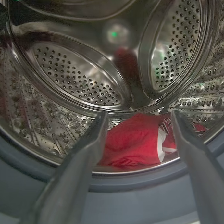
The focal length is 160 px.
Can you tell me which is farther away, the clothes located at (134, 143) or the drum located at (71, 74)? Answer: the drum
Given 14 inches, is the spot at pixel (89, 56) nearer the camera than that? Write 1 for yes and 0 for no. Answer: 0
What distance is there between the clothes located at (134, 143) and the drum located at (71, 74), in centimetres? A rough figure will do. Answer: 31 centimetres
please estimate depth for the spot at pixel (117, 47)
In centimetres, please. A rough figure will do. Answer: 44 centimetres
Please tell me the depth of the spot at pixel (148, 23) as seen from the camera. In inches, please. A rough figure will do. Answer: 16 inches
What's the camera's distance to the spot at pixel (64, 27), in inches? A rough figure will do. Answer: 16 inches
